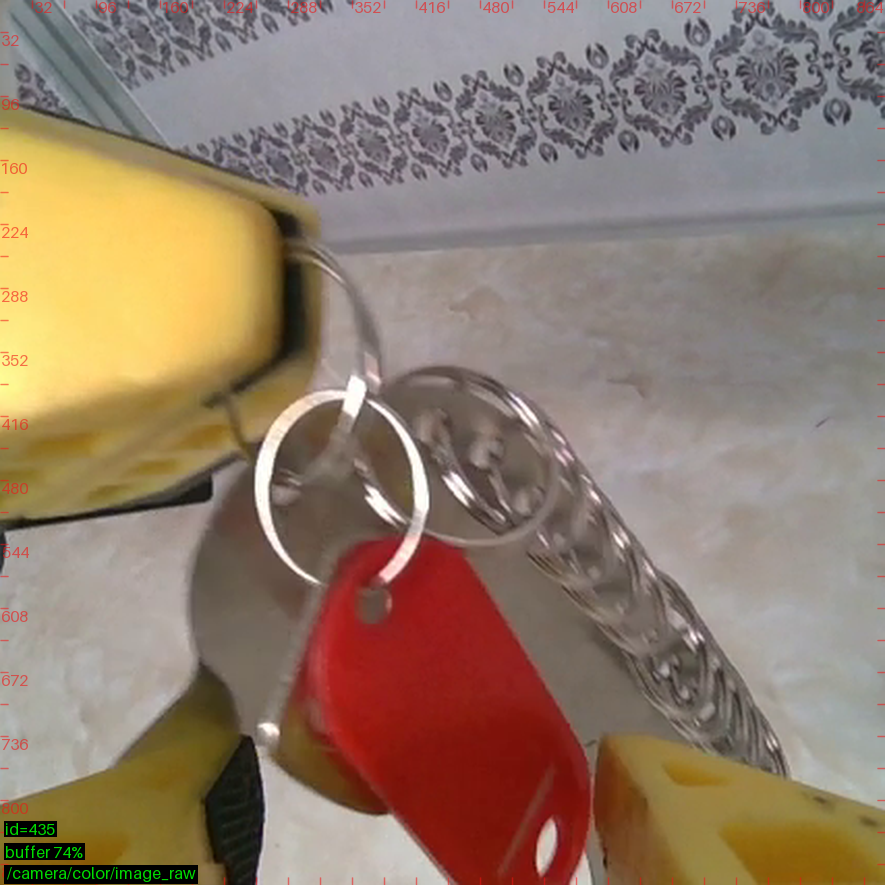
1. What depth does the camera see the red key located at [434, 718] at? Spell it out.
Eight centimetres
